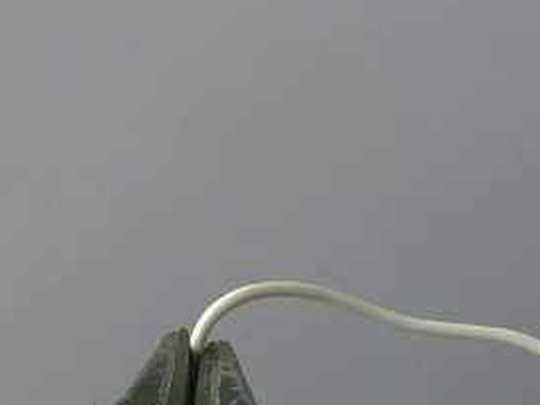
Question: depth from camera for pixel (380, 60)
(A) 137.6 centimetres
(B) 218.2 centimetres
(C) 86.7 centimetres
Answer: C

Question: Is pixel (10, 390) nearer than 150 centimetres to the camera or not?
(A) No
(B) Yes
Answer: B

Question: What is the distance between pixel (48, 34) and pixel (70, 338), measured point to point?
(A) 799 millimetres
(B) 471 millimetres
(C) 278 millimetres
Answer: C

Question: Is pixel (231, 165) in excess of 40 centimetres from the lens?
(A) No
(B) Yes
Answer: B

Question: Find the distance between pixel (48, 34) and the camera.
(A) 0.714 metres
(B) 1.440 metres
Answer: A

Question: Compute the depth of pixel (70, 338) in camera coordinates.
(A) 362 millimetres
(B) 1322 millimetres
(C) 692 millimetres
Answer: C

